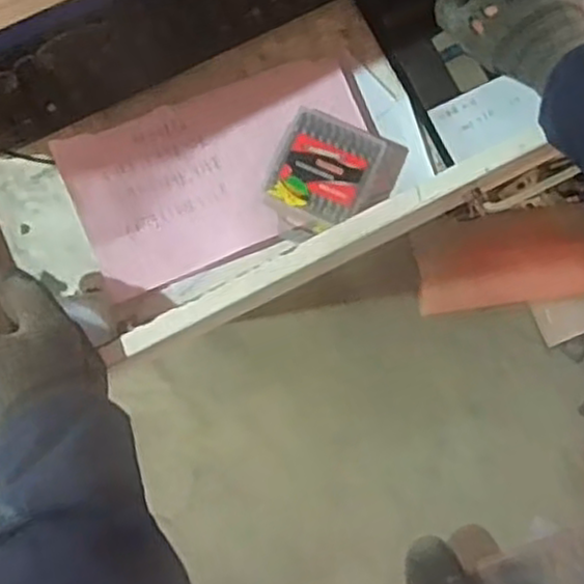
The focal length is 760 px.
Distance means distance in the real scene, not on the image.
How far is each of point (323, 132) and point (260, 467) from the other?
1.127 meters

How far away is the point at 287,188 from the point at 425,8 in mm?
175

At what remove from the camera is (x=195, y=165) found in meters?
0.538

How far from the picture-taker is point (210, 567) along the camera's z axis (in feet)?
5.010

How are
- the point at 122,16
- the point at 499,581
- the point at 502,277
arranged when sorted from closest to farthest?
the point at 122,16
the point at 499,581
the point at 502,277

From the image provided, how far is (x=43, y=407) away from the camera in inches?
17.40

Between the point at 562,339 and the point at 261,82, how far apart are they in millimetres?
1155

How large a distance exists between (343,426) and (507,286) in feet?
1.414

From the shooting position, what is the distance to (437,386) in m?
1.542

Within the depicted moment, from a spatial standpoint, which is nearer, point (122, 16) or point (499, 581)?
point (122, 16)

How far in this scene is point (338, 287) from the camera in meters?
1.562

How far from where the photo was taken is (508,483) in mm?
1510

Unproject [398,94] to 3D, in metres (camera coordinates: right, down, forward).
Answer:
(0.080, -0.147, 0.539)

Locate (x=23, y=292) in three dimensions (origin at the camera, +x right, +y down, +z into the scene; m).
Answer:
(-0.159, -0.003, 0.473)

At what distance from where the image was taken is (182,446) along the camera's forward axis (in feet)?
5.119

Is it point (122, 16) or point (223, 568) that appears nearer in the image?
point (122, 16)

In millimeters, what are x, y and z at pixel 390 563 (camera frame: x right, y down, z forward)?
(190, 492, 1484)

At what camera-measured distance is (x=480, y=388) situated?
60.67 inches

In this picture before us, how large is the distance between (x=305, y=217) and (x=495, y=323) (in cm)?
110.1

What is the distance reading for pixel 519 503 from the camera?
4.926ft

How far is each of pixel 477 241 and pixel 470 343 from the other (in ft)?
0.689

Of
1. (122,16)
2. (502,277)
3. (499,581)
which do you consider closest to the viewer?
(122,16)
